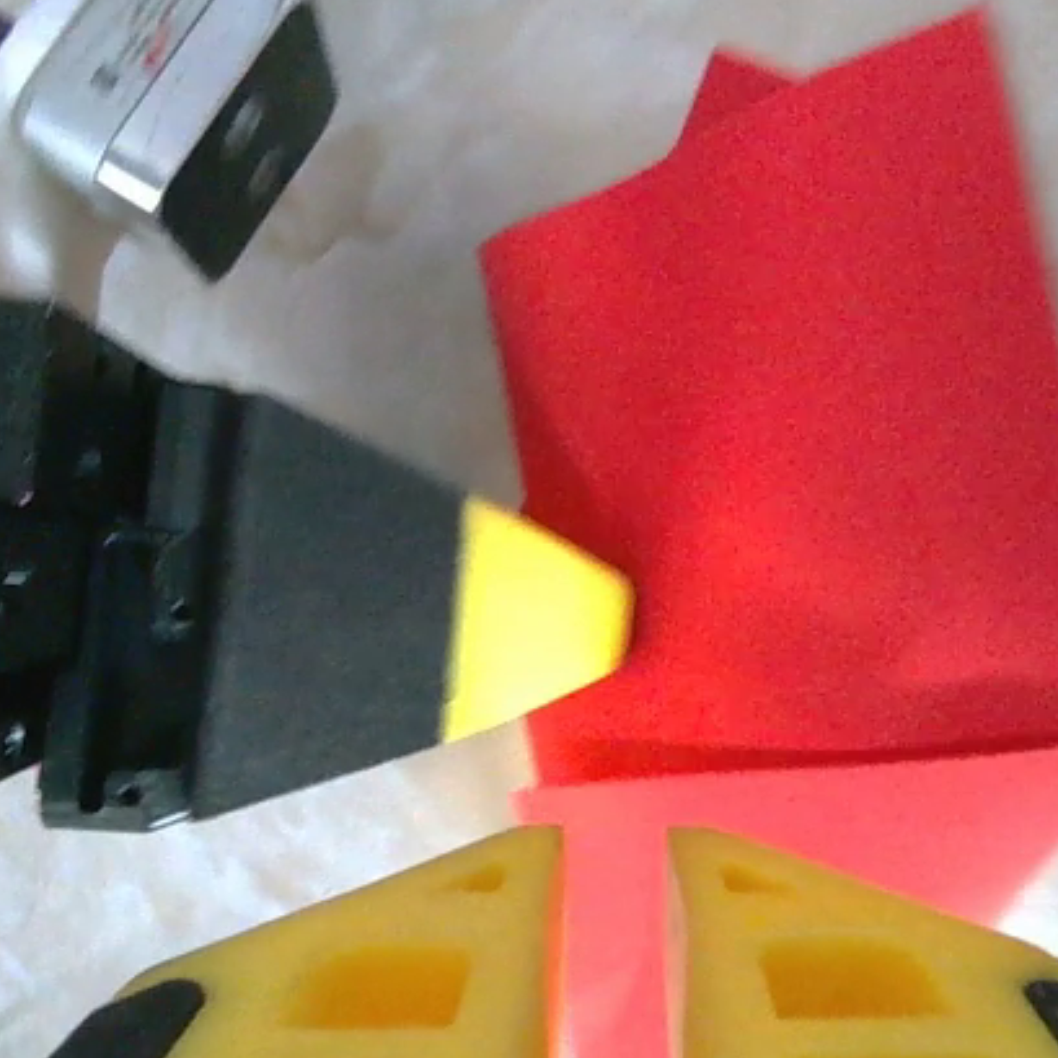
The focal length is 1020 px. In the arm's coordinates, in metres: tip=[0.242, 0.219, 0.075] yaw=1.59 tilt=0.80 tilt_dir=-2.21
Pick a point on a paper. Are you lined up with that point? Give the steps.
Paper: pixel (818, 456)
Spot straight below the gripper: (903, 740)
Offset right in the picture ≈ -0.013 m
Offset up in the picture ≈ 0.041 m
Picture right, in the arm's axes = (cos(yaw), sin(yaw)) = (cos(1.59), sin(1.59)) = (-0.019, 1.000)
Picture up, in the arm's axes = (-sin(yaw), cos(yaw)) = (-1.000, -0.019)
Move = offset right × picture right + offset up × picture up = -0.013 × (-0.019, 1.000) + 0.041 × (-1.000, -0.019) = (-0.041, -0.014) m
Target = tip + move = (0.242, 0.219) + (-0.041, -0.014) = (0.201, 0.205) m
Distance to move = √((-0.041)² + (-0.014)²) = 0.043 m
Lined up (within 0.02 m)? 0.043 ≥ 0.02, so no
